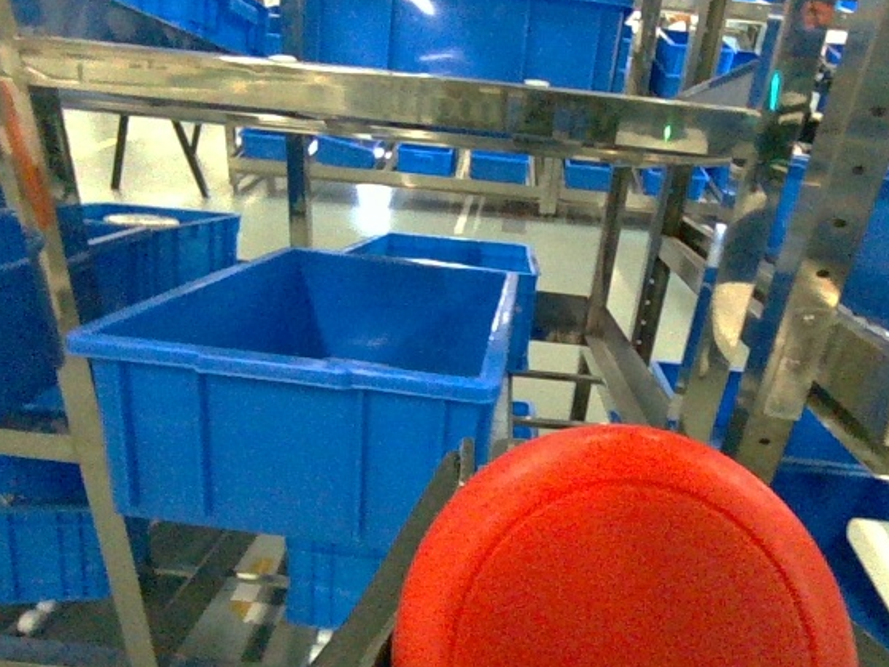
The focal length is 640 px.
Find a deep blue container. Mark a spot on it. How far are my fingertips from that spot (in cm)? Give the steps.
Where the fingertips would meet: pixel (558, 479), depth ≈ 10.0 cm
Deep blue container: pixel (299, 400), depth ≈ 50.2 cm
Forward = object depth - fingertip depth = 50.2 - 10.0 = 40.2 cm
Right of the fingertips ≈ -16.7 cm
Down from the fingertips ≈ 3.0 cm
Total distance = sqrt(forward^2 + right^2 + down^2) = sqrt(40.2^2 + (-16.7)^2 + 3.0^2) = 43.6 cm
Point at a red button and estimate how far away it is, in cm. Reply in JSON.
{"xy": [624, 588], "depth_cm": 6.2}
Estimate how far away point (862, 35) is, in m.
0.527
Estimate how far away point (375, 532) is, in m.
0.545
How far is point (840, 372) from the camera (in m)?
0.615
